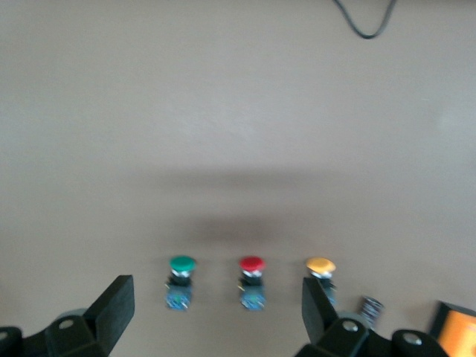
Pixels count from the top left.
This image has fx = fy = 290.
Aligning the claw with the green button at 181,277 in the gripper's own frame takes 78 mm to the left and 124 mm down.
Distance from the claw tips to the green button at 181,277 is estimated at 309 mm.
